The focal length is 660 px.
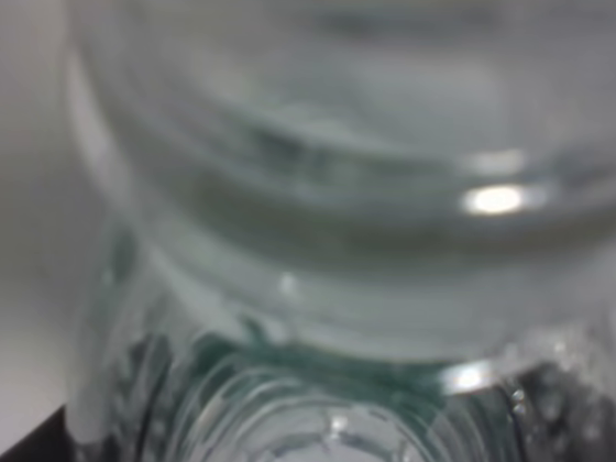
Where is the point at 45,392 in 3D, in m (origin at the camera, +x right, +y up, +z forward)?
(-0.091, -0.056, 0.233)

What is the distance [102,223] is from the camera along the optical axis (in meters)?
0.259

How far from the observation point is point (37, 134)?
10.37 inches

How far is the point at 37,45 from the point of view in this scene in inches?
10.87

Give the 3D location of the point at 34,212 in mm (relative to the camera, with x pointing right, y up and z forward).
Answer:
(-103, 7, 252)

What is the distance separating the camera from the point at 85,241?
257mm

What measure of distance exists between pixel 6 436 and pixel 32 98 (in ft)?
0.424

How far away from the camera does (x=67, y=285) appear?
0.249m

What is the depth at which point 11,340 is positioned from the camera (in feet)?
0.768

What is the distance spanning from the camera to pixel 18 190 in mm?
252

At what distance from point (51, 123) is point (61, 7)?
2.24 inches

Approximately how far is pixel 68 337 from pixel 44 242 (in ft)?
0.121

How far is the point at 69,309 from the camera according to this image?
0.246 m

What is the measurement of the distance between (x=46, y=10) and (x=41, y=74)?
1.25 inches
